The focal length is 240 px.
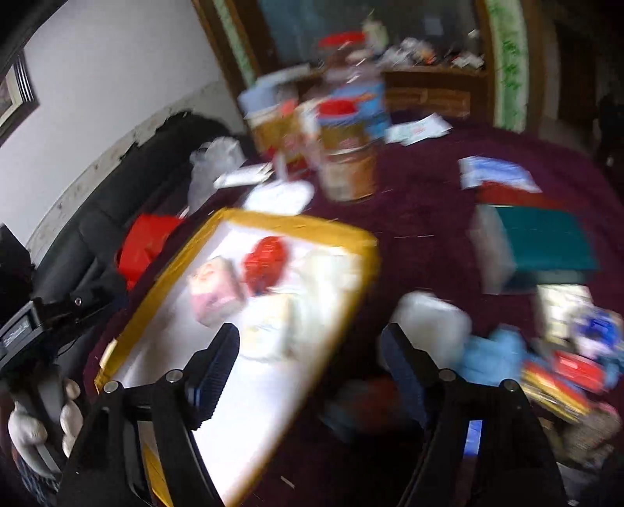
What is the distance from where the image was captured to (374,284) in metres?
0.235

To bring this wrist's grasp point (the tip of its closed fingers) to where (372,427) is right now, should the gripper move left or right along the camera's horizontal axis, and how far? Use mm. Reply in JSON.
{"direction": "right", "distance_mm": 40}

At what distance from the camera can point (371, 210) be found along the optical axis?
304mm

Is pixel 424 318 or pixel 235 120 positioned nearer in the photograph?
pixel 424 318

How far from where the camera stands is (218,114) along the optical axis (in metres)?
1.382

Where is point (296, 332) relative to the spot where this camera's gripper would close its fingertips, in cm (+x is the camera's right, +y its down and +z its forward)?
(-1.4, 2.5, 7.9)

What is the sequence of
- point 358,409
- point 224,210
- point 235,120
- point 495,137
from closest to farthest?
point 358,409 → point 224,210 → point 495,137 → point 235,120

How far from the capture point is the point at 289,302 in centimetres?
22.4

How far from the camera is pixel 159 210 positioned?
0.974 metres

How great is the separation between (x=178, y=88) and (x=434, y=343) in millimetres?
1776

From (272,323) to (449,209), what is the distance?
25.6 cm

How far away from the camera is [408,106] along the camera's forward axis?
85.3 cm

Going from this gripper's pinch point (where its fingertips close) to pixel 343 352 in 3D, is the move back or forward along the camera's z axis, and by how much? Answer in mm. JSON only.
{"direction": "forward", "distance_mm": 70}

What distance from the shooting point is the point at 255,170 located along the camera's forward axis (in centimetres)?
42.6

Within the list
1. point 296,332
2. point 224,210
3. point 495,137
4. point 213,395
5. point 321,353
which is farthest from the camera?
point 495,137

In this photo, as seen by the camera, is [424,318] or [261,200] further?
[261,200]

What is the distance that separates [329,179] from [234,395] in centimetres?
27.9

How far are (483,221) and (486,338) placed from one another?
118mm

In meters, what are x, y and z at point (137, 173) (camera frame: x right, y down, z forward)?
(-0.864, -0.447, 0.907)

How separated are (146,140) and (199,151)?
0.519 meters

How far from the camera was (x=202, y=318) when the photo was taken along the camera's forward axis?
237 millimetres

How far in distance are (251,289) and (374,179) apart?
218mm

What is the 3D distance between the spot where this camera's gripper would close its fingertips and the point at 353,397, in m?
0.064

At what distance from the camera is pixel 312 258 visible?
24.6 centimetres

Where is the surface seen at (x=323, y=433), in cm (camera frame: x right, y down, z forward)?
(1.0, 13.8, 15.8)

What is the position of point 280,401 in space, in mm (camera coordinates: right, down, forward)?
(-26, 119, 181)

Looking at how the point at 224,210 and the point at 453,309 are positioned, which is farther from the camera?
the point at 224,210
